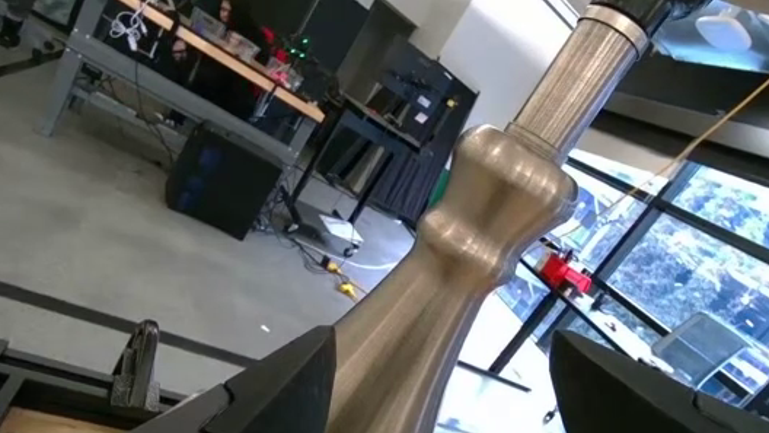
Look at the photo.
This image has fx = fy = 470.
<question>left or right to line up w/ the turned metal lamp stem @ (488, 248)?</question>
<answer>Right</answer>
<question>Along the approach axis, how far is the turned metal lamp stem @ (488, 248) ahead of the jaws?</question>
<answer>3.1 centimetres</answer>
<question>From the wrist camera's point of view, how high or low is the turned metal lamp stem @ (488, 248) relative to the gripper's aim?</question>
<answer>Up: 1.4 centimetres</answer>
